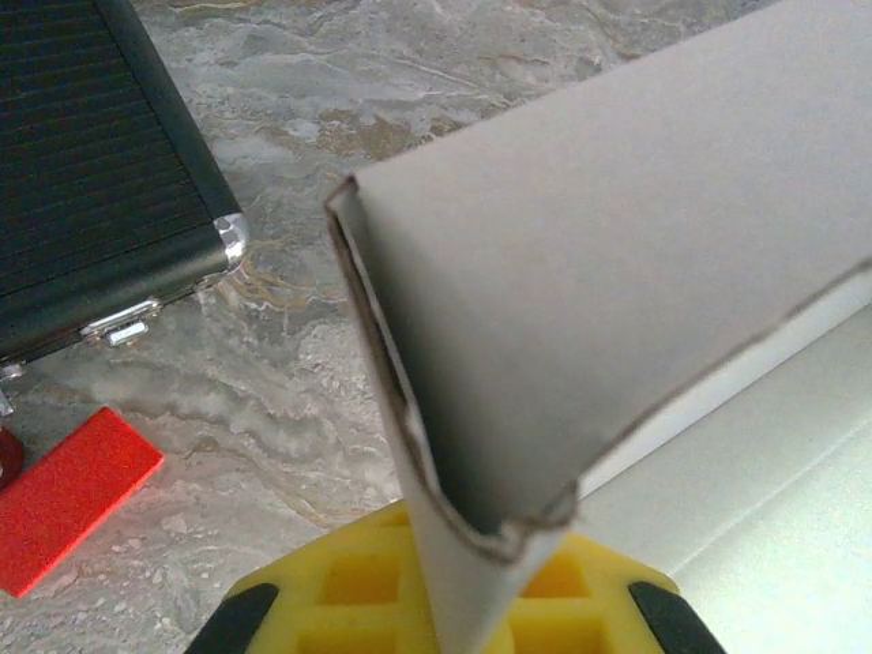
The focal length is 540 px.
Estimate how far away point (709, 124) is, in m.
0.064
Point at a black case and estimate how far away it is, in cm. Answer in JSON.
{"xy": [123, 218], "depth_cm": 17.3}
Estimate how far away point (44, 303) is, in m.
0.161
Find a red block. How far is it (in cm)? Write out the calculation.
Position in the image: (71, 491)
Edges: (32, 469), (90, 530)
Apparent size = sqrt((90 - 32)^2 + (530 - 469)^2) = 84 px
Physical size: about 2.9 cm
Depth = focal length * physical size / apparent size = 540 * 2.9 / 84 = 18.6 cm
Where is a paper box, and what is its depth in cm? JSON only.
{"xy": [577, 271], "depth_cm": 5.4}
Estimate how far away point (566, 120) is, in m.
0.065
